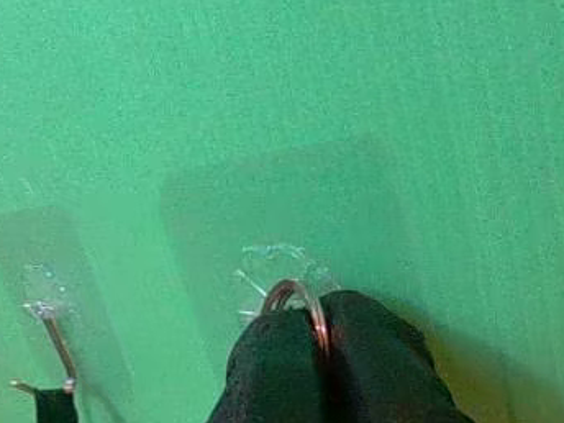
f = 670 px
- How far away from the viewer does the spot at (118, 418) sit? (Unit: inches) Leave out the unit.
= 6.9
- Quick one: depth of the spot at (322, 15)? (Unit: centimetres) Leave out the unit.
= 8.9
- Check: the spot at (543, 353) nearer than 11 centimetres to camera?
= Yep.
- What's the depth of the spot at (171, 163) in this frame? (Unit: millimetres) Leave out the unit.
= 121
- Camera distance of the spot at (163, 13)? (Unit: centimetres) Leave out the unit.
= 10.8
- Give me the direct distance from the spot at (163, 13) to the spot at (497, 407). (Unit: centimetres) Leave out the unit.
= 7.9
